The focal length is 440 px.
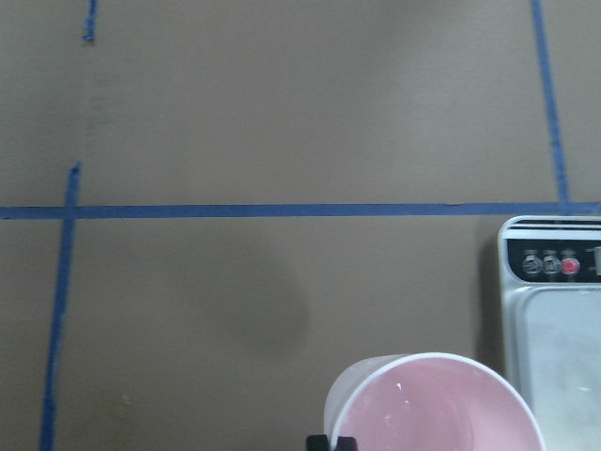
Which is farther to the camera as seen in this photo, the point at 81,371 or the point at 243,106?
the point at 243,106

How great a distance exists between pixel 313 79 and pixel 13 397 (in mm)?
335

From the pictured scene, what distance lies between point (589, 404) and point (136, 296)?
0.331 meters

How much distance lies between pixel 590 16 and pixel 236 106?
0.329 m

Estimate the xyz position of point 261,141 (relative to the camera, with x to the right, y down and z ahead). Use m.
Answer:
(-0.032, -0.071, 0.357)

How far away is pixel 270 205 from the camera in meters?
0.347

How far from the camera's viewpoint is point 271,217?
13.60 inches

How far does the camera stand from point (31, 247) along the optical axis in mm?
333

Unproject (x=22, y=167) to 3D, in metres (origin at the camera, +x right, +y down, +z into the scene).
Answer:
(-0.221, -0.048, 0.344)

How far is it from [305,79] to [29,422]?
1.101 ft

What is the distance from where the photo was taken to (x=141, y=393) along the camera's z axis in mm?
318

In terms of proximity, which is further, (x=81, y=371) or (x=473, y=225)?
(x=473, y=225)

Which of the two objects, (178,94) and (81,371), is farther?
(178,94)

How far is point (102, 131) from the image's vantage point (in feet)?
1.157

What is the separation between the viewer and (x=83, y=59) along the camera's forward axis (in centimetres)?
36.3

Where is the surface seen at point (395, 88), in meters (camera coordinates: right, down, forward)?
(0.080, -0.118, 0.370)

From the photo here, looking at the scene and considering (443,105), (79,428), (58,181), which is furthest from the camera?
(443,105)

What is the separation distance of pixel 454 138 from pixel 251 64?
0.181 meters

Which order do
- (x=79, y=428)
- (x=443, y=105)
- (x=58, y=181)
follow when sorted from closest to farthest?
(x=79, y=428)
(x=58, y=181)
(x=443, y=105)

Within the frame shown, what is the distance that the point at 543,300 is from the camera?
314 millimetres

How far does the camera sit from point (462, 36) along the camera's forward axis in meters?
0.382

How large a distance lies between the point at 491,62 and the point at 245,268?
27.5 centimetres

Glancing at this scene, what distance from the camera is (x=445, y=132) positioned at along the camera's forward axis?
14.37 inches
